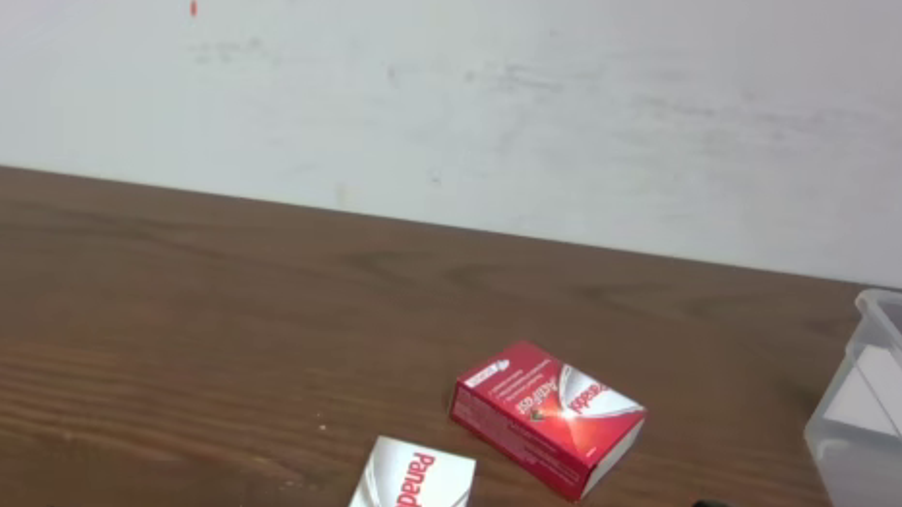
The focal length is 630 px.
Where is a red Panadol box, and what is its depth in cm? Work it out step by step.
Position in the image: (539, 409)
Edge pixels: (481, 366), (616, 461)
Size in the image = √((616 − 481)² + (461 − 366)²) = 165 px
Physical size ≈ 8.8 cm
Distance from the camera = focal length × physical size / size in the image = 630 × 8.8 / 165 = 33.6 cm
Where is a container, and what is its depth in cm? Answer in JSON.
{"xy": [895, 440], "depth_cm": 29.9}
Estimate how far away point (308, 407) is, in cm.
37.0
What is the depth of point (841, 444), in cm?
34.7
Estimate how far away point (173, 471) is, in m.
0.317
